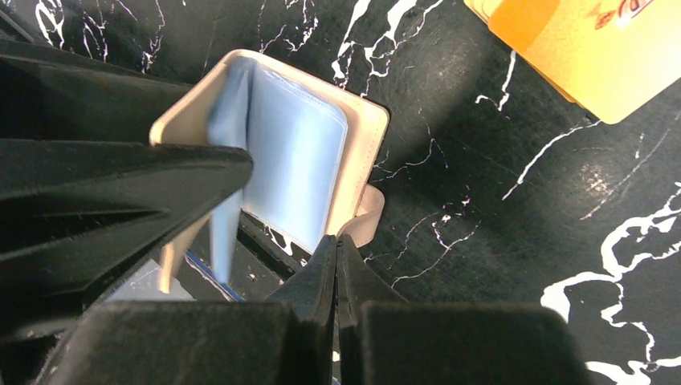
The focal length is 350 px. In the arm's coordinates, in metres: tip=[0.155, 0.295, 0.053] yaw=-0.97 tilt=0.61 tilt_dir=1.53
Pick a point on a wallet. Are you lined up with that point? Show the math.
Wallet: pixel (316, 127)
Going straight down, the gripper lands at: (368, 205)
Offset right in the picture ≈ -0.023 m
Offset up in the picture ≈ 0.039 m
Picture right, in the arm's axes = (cos(yaw), sin(yaw)) = (cos(-0.97), sin(-0.97)) = (0.565, -0.825)
Picture up, in the arm's axes = (-sin(yaw), cos(yaw)) = (0.825, 0.565)
Move = offset right · picture right + offset up · picture up = -0.023 · (0.565, -0.825) + 0.039 · (0.825, 0.565) = (0.019, 0.041) m
Goal = tip + move = (0.155, 0.295) + (0.019, 0.041) = (0.174, 0.336) m
Length of the move = √(0.019² + 0.041²) = 0.045 m
Lined up (within 0.02 m)? 0.045 ≥ 0.02, so no
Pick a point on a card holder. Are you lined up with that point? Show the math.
Card holder: pixel (181, 127)
Going straight down, the gripper lands at: (368, 205)
Offset right in the picture ≈ -0.048 m
Offset up in the picture ≈ 0.050 m
Picture right, in the arm's axes = (cos(yaw), sin(yaw)) = (cos(-0.97), sin(-0.97)) = (0.565, -0.825)
Picture up, in the arm's axes = (-sin(yaw), cos(yaw)) = (0.825, 0.565)
Move = offset right · picture right + offset up · picture up = -0.048 · (0.565, -0.825) + 0.050 · (0.825, 0.565) = (0.014, 0.068) m
Goal = tip + move = (0.155, 0.295) + (0.014, 0.068) = (0.169, 0.363) m
Length of the move = √(0.014² + 0.068²) = 0.069 m
Lined up (within 0.02 m)? 0.069 ≥ 0.02, so no
